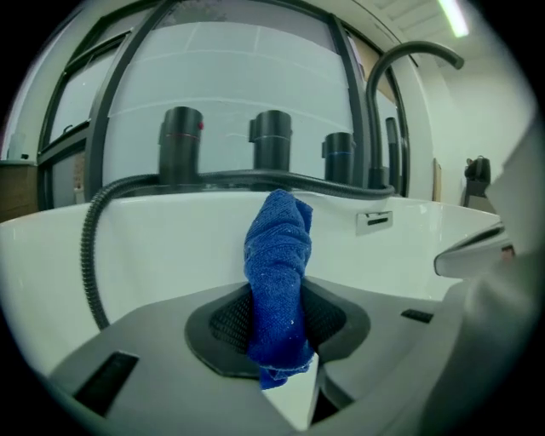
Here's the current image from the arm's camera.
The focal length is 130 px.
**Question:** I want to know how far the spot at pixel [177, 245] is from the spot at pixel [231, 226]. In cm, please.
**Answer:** 4.5 cm.

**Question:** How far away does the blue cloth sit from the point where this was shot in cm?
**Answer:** 8.3 cm.

